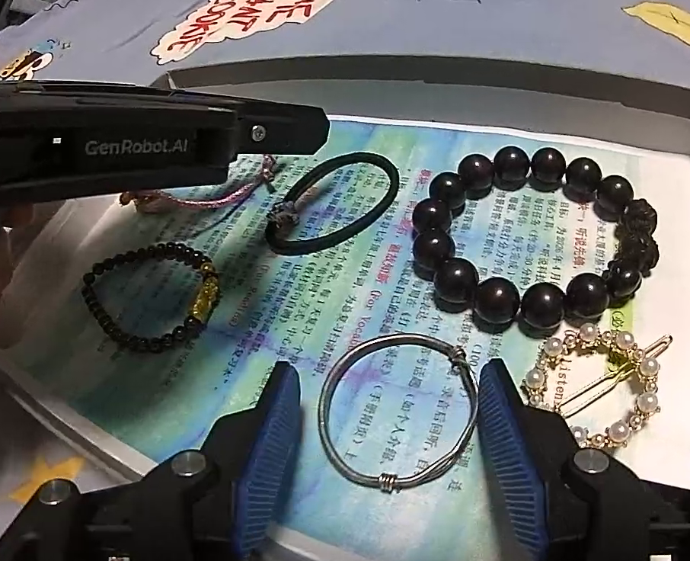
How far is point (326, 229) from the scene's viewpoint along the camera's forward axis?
0.184 metres

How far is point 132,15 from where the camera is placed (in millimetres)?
427

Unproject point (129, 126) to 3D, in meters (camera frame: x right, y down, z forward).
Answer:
(-0.045, -0.031, 0.086)

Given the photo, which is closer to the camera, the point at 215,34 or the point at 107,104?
the point at 107,104

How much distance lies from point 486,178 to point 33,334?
8.29 inches

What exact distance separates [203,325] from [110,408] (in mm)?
48

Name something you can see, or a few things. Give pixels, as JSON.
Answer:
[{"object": "black bead bracelet", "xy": [532, 241]}]

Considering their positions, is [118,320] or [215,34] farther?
[215,34]

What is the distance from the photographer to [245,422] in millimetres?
96

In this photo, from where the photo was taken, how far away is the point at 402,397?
0.445 feet

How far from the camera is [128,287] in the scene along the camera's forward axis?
0.188 metres

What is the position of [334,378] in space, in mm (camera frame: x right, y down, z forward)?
(-3, 30, 141)

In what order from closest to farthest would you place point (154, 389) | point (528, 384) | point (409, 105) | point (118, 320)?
point (528, 384) < point (154, 389) < point (118, 320) < point (409, 105)

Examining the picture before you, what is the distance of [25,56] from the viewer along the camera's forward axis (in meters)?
0.454

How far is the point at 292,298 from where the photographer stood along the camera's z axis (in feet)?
0.547

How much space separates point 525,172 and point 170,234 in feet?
0.510

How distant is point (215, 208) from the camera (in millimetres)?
207

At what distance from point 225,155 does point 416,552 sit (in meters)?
0.108
